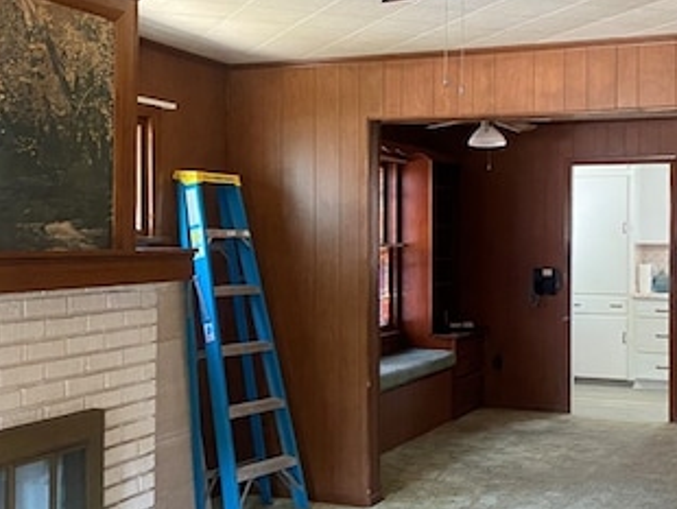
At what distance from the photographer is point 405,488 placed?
573 cm

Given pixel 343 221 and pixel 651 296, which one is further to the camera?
pixel 651 296

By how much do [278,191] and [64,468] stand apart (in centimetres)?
236

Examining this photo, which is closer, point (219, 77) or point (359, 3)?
point (359, 3)

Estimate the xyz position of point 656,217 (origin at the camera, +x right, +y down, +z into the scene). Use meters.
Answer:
(3.12, -0.36, 9.43)

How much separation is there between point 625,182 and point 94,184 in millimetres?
6855

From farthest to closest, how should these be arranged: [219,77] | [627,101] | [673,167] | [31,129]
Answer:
1. [673,167]
2. [219,77]
3. [627,101]
4. [31,129]

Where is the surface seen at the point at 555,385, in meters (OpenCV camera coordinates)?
(1.85, 1.11, 8.21)

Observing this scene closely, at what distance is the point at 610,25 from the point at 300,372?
2502 mm

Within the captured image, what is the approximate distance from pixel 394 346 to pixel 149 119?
136 inches

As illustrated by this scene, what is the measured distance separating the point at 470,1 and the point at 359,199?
1.61 metres

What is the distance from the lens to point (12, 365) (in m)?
3.36

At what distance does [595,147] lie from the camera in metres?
7.99

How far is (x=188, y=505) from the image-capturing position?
493 centimetres

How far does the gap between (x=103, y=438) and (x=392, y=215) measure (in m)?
4.48

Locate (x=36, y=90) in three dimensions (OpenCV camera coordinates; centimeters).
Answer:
(-106, -58, 354)

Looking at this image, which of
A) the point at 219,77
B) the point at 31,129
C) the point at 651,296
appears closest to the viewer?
the point at 31,129

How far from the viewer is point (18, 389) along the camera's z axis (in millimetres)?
3377

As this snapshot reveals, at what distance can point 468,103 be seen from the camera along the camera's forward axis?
5112 millimetres

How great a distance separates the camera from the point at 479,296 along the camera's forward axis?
8540mm

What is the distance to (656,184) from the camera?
9425mm

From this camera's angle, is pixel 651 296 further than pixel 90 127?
Yes

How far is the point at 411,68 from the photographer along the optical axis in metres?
5.21
